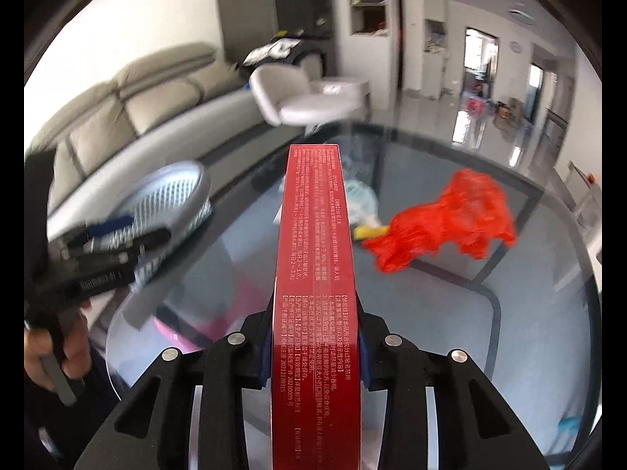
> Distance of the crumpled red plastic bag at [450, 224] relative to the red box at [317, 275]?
13.8 centimetres
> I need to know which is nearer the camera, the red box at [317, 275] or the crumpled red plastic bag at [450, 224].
the red box
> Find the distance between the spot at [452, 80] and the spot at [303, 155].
547.7 centimetres
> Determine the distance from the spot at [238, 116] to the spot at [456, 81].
513.1 centimetres
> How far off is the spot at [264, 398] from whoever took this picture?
14.4 centimetres
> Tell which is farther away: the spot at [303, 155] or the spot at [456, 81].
the spot at [456, 81]
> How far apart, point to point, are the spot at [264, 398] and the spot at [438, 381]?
13.9 centimetres
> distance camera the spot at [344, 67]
168.0 centimetres
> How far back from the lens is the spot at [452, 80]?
304.3 centimetres
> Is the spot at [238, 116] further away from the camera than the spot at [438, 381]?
yes
